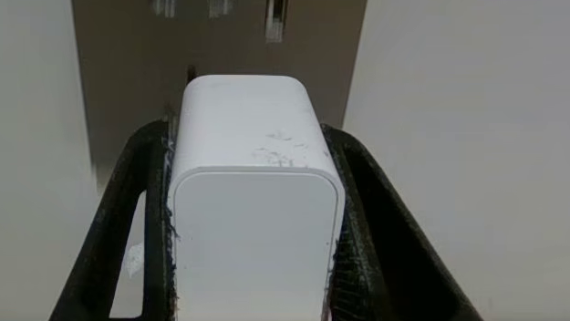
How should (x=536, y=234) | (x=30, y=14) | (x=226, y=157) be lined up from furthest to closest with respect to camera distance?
(x=536, y=234) > (x=30, y=14) > (x=226, y=157)

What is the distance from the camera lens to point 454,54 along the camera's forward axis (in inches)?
7.45

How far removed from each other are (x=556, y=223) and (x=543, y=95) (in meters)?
0.058

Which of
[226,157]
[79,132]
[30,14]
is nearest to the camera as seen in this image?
[226,157]

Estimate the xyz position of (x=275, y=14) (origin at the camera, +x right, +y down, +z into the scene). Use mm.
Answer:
(-3, -39, 159)

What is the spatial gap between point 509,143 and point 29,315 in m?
0.189

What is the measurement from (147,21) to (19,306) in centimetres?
13.3

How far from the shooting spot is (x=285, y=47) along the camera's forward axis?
16.6 centimetres

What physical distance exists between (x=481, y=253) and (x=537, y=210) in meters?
0.026

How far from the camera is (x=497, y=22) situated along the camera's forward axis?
18.6 cm

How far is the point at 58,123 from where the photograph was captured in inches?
7.04

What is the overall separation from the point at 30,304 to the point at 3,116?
8.6 centimetres

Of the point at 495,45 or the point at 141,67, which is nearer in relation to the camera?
the point at 141,67

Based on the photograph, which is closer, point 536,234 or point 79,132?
point 79,132

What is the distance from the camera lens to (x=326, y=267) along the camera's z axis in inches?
3.69

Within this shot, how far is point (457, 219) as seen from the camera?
0.226 metres

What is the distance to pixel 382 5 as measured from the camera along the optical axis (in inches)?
6.92

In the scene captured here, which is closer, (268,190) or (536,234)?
(268,190)

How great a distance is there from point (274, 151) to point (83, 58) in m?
0.095

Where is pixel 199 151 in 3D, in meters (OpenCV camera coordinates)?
(-0.013, -0.001, 0.086)

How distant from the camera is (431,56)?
188 millimetres

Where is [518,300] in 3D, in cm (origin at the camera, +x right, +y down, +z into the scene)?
(9.4, 5.7, 25.7)

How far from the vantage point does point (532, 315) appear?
0.264 metres
